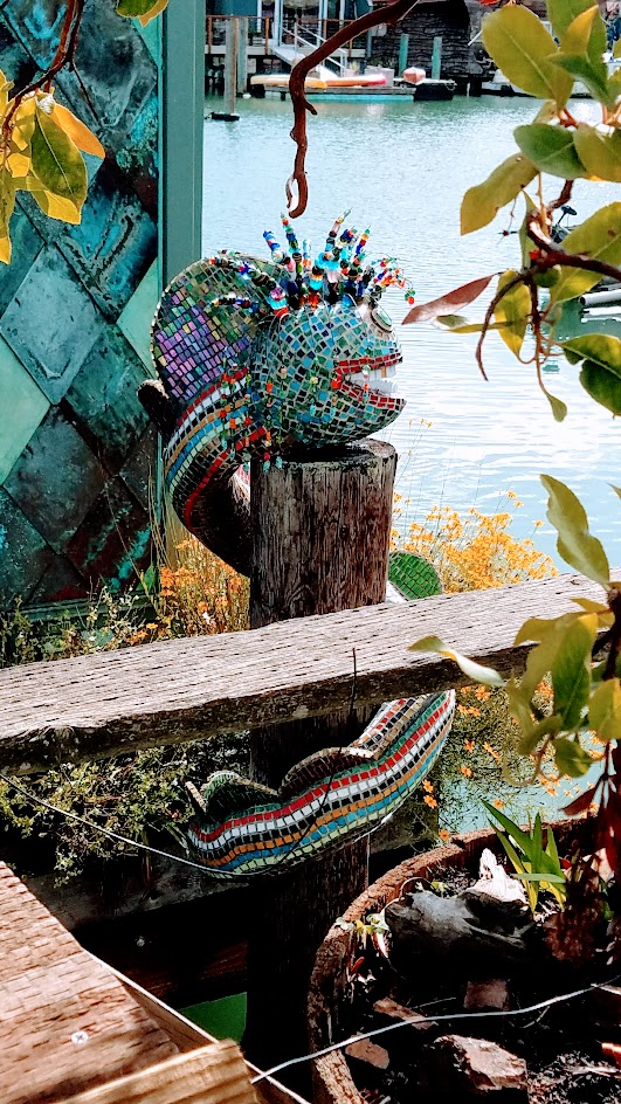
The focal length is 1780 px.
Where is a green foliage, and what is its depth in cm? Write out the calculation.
Position in the image: (531, 856)
Edges: (485, 801), (563, 905)
Size in the image = sqrt((563 - 485)^2 + (905 - 801)^2) = 130 px
Actual size ≈ 18.7 cm
Depth = focal length * actual size / size in the image = 1780 * 18.7 / 130 = 256.0 cm
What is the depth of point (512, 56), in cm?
127.5
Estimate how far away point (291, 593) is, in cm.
276.2
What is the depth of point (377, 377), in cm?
274.3
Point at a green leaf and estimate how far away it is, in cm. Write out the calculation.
Position in the image: (574, 532)
Edges: (545, 475), (604, 586)
Size in the image = sqrt((604 - 545)^2 + (586 - 475)^2) = 126 px
Actual size ≈ 9.1 cm
Depth = focal length * actual size / size in the image = 1780 * 9.1 / 126 = 128.6 cm
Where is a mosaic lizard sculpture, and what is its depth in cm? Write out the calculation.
Position in the image: (266, 405)
Edges: (266, 236), (312, 854)
Size in the image = sqrt((312 - 266)^2 + (854 - 236)^2) = 620 px
Actual size ≈ 96.0 cm
Depth = focal length * actual size / size in the image = 1780 * 96.0 / 620 = 275.6 cm
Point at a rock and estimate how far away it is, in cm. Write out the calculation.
Position in the image: (457, 936)
Edges: (390, 929), (530, 944)
Size in the image = sqrt((530 - 390)^2 + (944 - 929)^2) = 141 px
Actual size ≈ 20.3 cm
Depth = focal length * actual size / size in the image = 1780 * 20.3 / 141 = 256.3 cm
